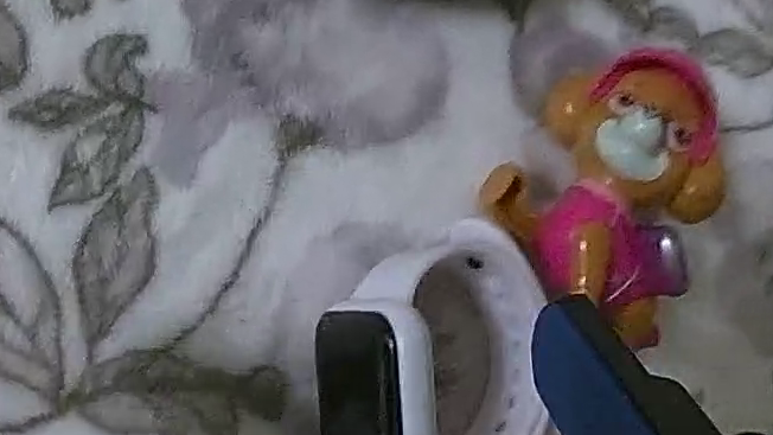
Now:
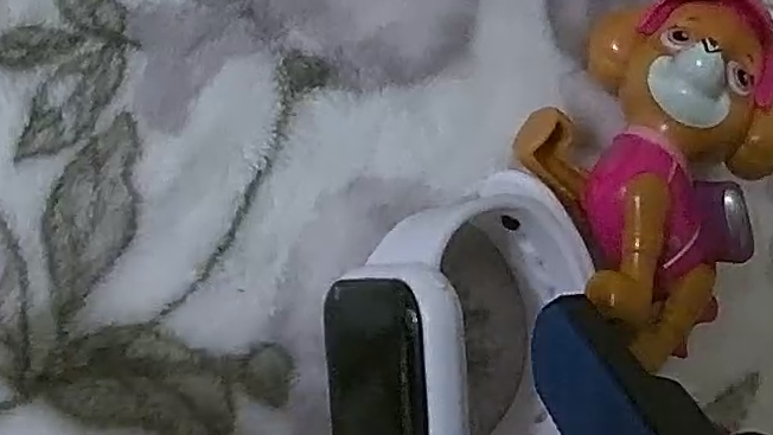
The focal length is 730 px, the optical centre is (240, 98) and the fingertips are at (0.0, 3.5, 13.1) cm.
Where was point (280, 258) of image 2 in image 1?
[277, 292]
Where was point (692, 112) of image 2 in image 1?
[634, 167]
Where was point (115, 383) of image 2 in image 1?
[136, 400]
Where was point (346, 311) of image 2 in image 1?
[333, 338]
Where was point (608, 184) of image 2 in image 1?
[559, 229]
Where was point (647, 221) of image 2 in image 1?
[592, 261]
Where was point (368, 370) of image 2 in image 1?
[351, 388]
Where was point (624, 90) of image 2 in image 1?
[577, 146]
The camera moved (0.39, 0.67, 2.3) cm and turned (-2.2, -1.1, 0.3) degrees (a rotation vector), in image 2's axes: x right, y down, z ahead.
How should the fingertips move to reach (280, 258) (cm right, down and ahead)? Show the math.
In image 1: (277, 292)
Lens distortion: small
Without the rotation = (277, 292) rotated by (2.2, 1.1, -0.3) degrees = (292, 262)
Parallax in x = 292 - 280 = 12 px
Pixels from centre = 292 - 240 = 52 px
Depth = (focal length · move right - pixels from centre · move ahead) / parallax = (730 · 0.39 - 52 · 2.3) / 12 = (284.7 - 119.6) / 12 = 165.1 / 12 = 13.8 cm
Right of the camera = (x - centre x) · depth / focal length = (280 - 240) · 13.8 / 730 = 0.8 cm
Down from the camera = (y - centre y) · depth / focal length = (258 - 98) · 13.8 / 730 = 3.0 cm
Offset = (right, down, depth) - fingertips = (0.8, 3.0, 13.8) - (0.0, 3.5, 13.1) = (0.8, -0.5, 0.7) cm
Would the fingertips close on that exact spot? maybe
